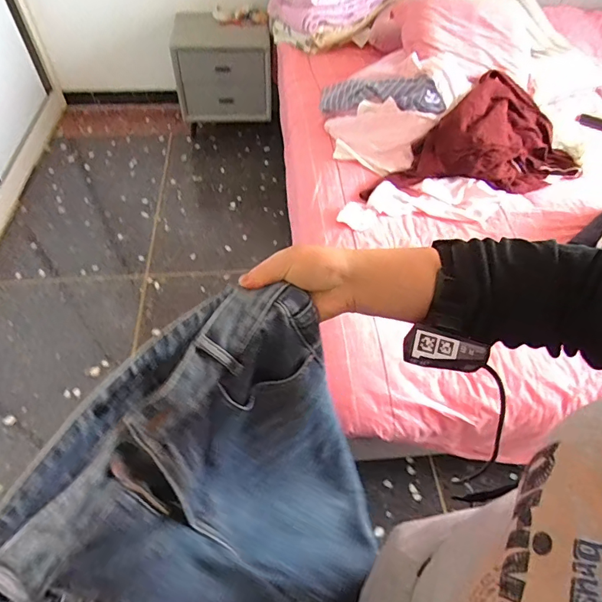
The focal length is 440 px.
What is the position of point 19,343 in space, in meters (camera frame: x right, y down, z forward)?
(-0.924, 0.138, 1.442)

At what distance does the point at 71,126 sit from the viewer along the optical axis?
2.117 metres

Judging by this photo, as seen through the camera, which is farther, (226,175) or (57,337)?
(226,175)

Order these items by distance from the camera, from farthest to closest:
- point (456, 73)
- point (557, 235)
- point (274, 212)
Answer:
1. point (274, 212)
2. point (456, 73)
3. point (557, 235)

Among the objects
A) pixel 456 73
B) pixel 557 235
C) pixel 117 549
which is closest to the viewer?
pixel 117 549

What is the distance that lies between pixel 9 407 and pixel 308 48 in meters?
1.551

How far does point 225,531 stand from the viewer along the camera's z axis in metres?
0.488

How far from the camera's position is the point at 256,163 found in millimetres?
2016

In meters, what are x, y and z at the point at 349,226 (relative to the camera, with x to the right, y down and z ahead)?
(0.121, -0.184, 1.086)

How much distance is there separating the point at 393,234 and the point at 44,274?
1.287 meters

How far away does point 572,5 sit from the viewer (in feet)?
6.330

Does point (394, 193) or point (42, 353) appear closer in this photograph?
point (394, 193)

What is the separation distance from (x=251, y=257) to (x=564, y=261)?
1427mm

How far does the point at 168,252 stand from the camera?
1.697m

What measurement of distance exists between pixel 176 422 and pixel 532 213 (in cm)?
107.7

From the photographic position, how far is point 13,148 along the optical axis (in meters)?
1.811

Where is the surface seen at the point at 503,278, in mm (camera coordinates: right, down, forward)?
(171, -19, 368)

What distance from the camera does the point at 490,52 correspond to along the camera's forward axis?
53.17 inches

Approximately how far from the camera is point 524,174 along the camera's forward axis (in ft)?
3.942

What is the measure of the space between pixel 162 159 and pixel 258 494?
71.75 inches

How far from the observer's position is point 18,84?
1860mm

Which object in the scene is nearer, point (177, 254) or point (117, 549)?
point (117, 549)

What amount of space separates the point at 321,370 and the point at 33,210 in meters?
1.774
